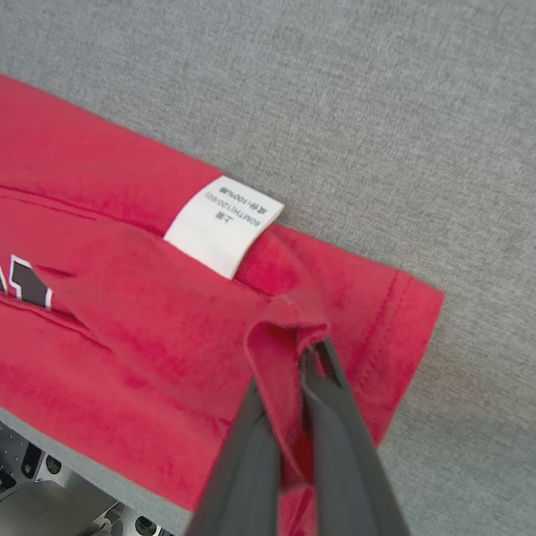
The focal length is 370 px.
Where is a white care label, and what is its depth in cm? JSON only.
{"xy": [224, 224], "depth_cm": 12.6}
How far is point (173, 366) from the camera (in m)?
0.14
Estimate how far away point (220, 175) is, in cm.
13.6
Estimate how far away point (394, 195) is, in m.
0.13
